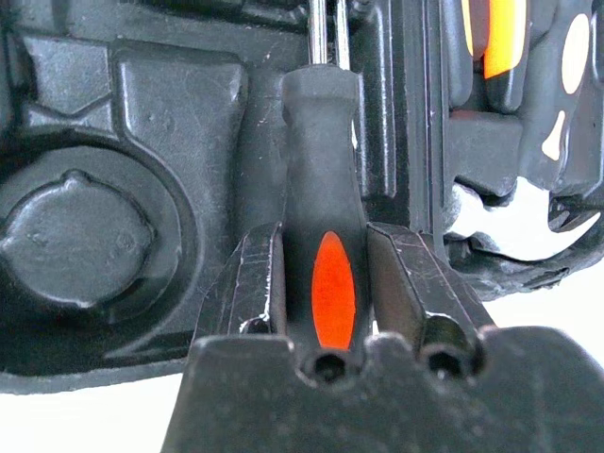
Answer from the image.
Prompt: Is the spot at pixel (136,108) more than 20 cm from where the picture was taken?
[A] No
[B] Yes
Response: A

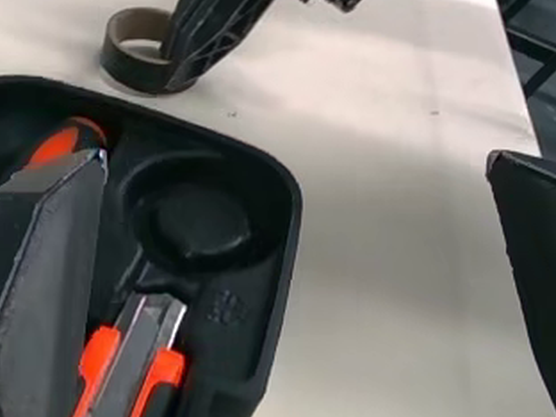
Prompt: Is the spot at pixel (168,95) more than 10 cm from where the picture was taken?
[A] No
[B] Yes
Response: B

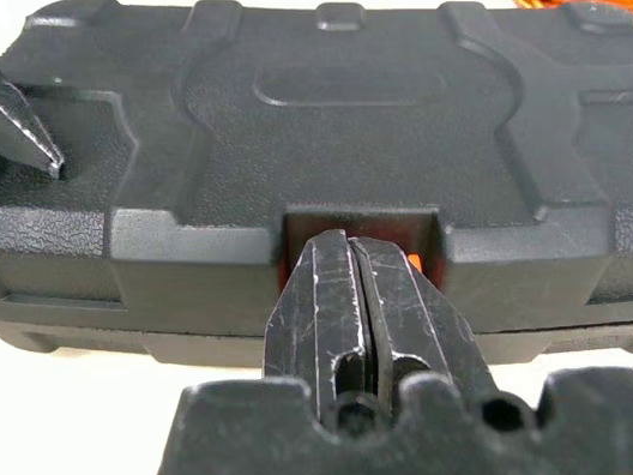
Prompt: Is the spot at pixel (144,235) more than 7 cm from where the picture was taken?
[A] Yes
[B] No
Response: A

